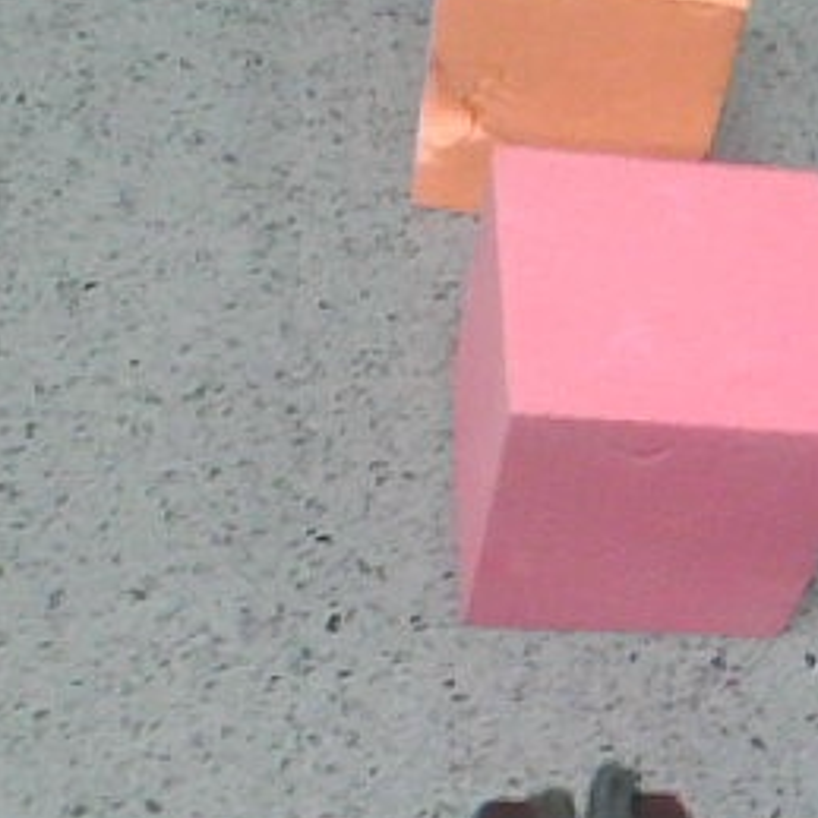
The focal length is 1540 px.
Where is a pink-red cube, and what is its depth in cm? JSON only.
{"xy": [671, 421], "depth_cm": 22.9}
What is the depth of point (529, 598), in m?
0.265
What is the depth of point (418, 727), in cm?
26.0
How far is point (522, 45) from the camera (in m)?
0.293
